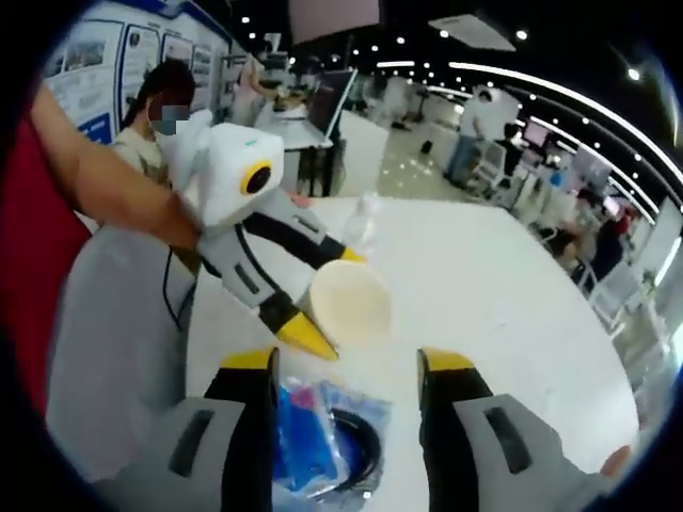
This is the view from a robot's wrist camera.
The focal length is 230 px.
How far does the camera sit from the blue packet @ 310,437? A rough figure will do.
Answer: 18 cm
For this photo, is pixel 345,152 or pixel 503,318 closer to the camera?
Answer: Pixel 503,318
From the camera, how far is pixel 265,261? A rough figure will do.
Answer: 43 cm
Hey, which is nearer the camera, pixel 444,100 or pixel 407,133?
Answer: Pixel 444,100
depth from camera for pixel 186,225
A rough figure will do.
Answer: 15 cm
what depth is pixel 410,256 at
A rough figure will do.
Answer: 51 cm
